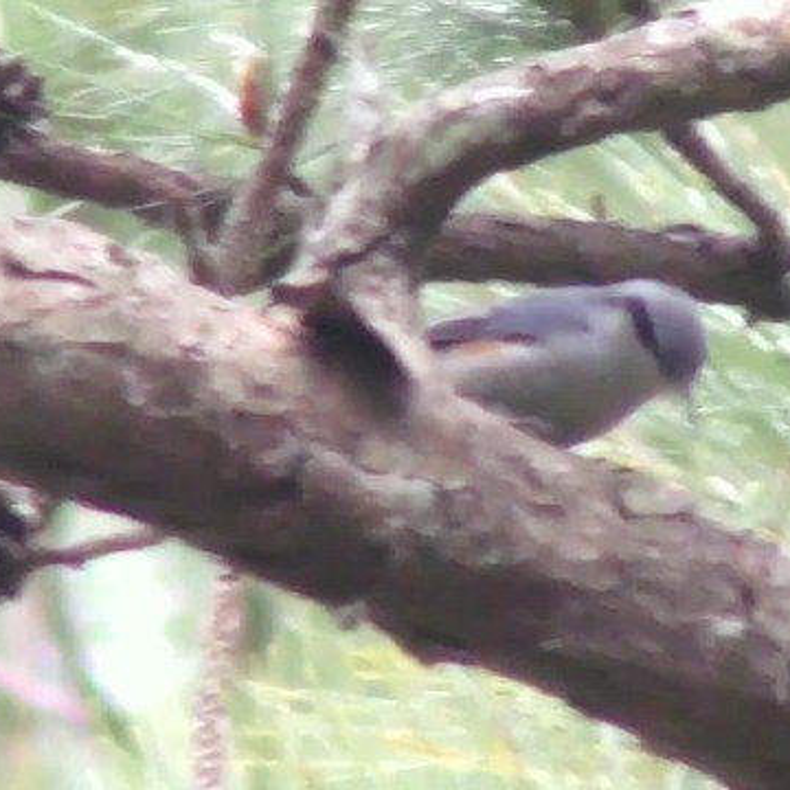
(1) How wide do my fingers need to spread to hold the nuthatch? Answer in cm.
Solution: Approximately 5.1 cm.
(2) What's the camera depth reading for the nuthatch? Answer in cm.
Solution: Approximately 97.1 cm.
